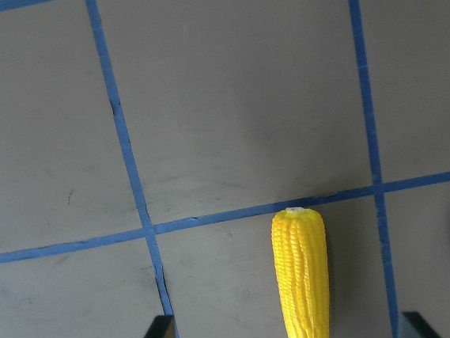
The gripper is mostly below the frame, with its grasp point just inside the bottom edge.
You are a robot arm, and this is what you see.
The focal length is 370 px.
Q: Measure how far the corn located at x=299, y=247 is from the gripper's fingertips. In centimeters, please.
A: Roughly 17.8 cm.
